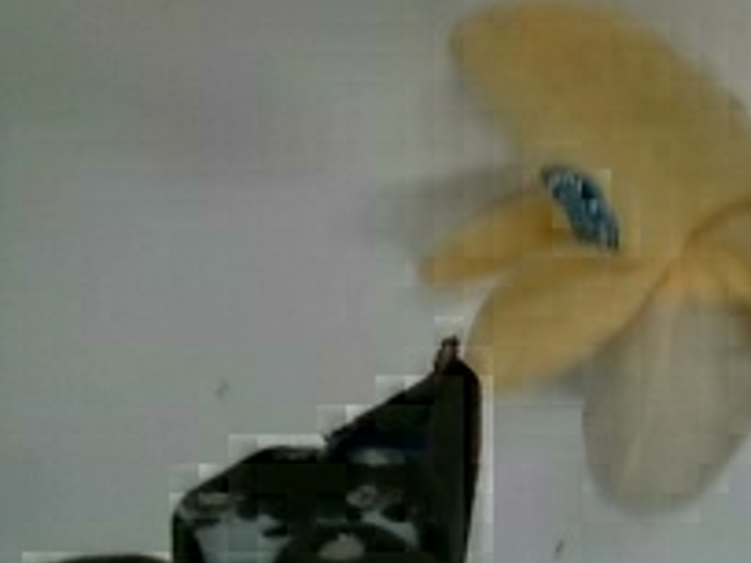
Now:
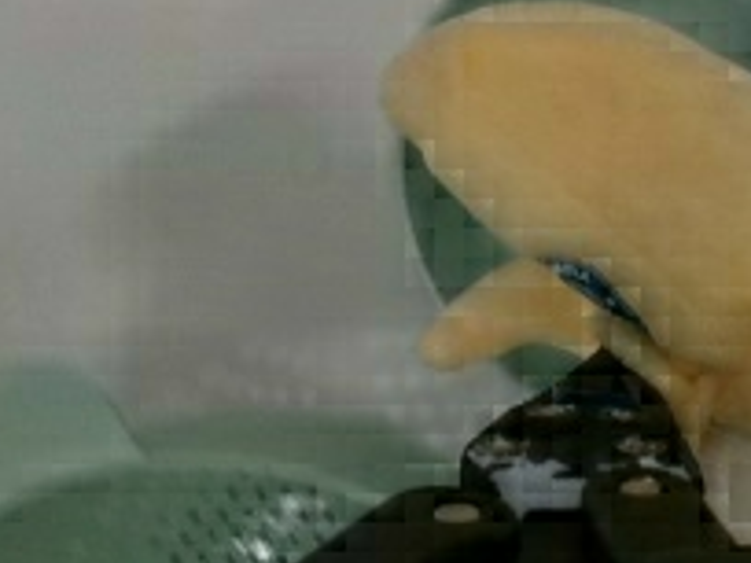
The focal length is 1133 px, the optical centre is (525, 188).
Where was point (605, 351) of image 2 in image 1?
moved
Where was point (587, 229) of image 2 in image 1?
moved
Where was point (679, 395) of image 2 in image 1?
moved
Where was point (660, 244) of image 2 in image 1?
moved
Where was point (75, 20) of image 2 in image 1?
out of view
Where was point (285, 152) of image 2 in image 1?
out of view
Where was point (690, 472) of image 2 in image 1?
on the gripper
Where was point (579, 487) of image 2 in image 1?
on the gripper
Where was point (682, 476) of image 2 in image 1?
on the gripper
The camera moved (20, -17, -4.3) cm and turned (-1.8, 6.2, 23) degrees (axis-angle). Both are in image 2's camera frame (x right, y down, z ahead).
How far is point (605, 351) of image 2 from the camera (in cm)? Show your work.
Same point in image 1: it moved, so can't triangulate
Depth by eye: about 15.9 cm
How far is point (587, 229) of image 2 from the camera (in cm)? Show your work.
Same point in image 1: it moved, so can't triangulate
Depth by eye: about 14.7 cm
